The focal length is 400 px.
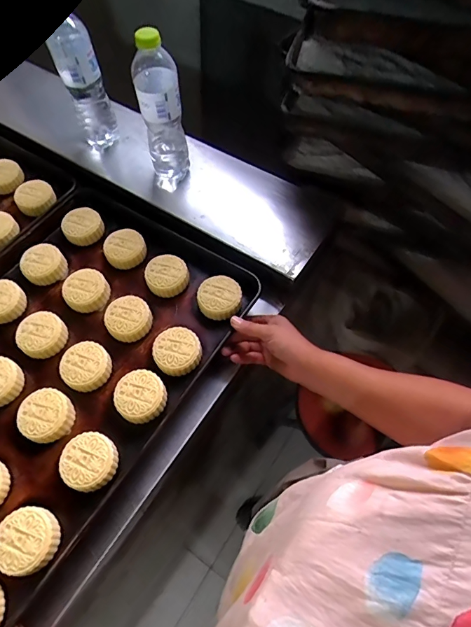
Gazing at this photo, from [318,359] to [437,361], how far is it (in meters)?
0.718

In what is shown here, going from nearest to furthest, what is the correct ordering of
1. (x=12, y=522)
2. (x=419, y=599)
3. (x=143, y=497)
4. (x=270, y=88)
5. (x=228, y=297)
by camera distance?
1. (x=419, y=599)
2. (x=12, y=522)
3. (x=143, y=497)
4. (x=228, y=297)
5. (x=270, y=88)

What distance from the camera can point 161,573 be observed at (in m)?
1.179

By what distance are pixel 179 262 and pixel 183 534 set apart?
3.192ft

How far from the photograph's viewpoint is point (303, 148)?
78.9cm

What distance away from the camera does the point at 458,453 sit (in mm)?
238

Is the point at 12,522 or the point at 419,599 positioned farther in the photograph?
the point at 12,522

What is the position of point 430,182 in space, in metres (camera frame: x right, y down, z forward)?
(0.343, -0.229, 0.702)

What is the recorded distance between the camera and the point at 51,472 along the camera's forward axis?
20.05 inches

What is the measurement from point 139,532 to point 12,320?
87.7 cm

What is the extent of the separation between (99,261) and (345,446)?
64.7 cm

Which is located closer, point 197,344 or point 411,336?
point 197,344

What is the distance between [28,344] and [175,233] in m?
0.277

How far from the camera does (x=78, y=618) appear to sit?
1055mm

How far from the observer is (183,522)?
4.069 ft

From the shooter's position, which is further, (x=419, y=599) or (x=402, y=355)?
(x=402, y=355)

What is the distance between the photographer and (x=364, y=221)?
32.37 inches

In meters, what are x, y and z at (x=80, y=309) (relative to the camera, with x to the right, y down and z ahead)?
(-0.239, -0.006, 0.616)

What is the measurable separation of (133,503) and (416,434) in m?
0.357

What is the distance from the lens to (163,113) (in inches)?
22.75

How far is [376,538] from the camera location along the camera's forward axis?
0.239m

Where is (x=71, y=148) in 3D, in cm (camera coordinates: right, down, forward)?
(-50.0, -50.6, 122.1)

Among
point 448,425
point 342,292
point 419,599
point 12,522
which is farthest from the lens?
point 342,292
